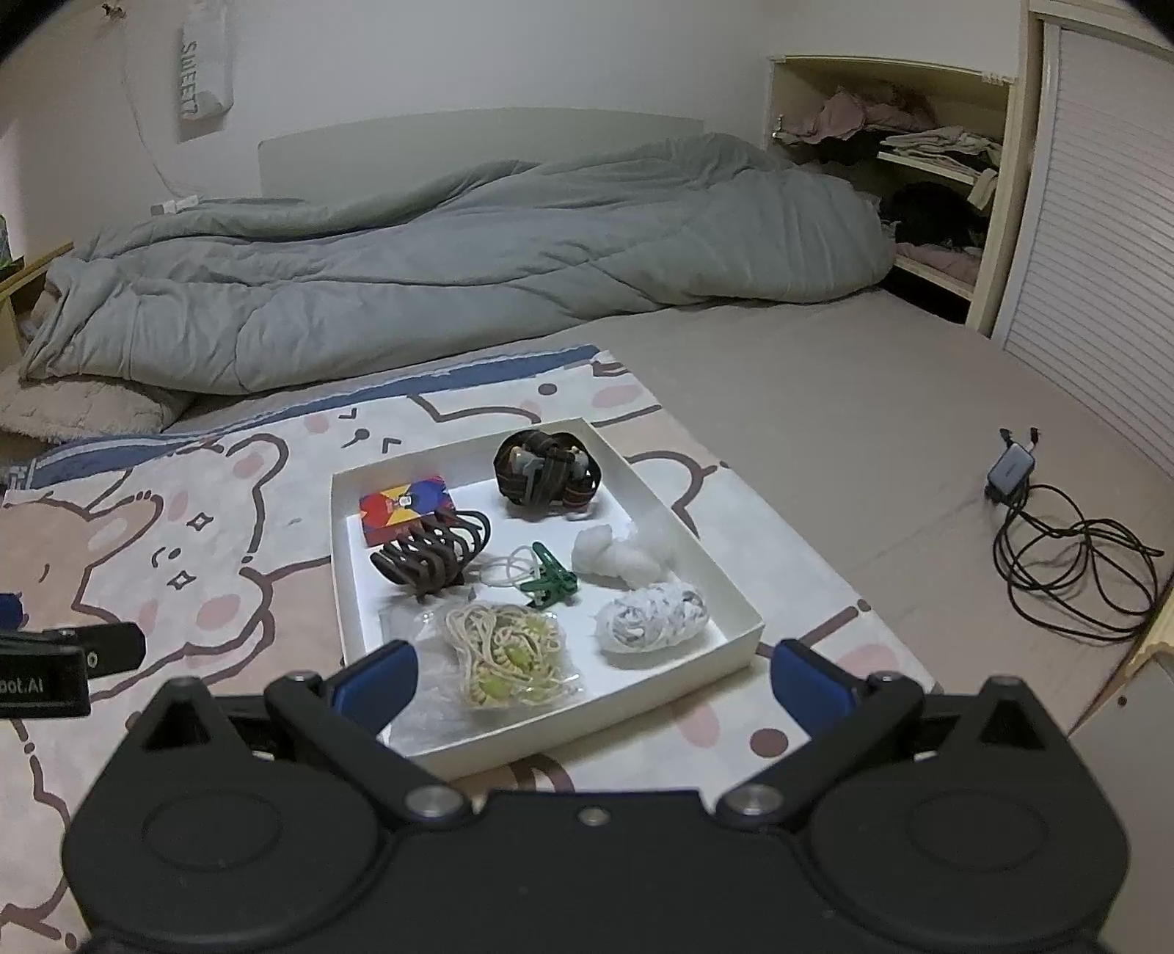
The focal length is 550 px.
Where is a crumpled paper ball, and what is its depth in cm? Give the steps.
Location: (650, 617)
Edge pixels: (595, 635), (705, 603)
Size in the image = √((705 − 595)² + (635 − 603)²) = 115 px
Actual size ≈ 8.3 cm
Distance = focal length × actual size ÷ size in the image = 550 × 8.3 ÷ 115 = 39.7 cm
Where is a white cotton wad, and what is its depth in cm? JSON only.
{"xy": [613, 558], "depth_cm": 43.3}
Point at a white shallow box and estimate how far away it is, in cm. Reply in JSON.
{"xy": [742, 633], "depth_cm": 35.1}
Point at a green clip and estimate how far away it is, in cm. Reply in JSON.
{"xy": [547, 580], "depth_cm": 42.6}
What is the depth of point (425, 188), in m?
0.980
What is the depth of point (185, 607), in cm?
40.1
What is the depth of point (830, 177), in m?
1.099
